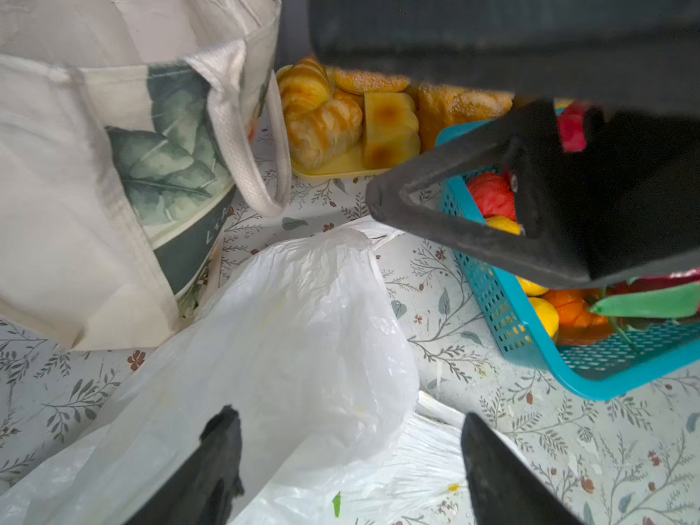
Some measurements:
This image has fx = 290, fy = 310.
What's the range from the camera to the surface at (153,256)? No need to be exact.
19 cm.
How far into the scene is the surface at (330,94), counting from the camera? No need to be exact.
Roughly 42 cm.
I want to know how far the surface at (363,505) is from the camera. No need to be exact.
25 cm, roughly.
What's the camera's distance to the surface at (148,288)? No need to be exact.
About 21 cm.
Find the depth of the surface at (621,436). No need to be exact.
It's about 30 cm away.
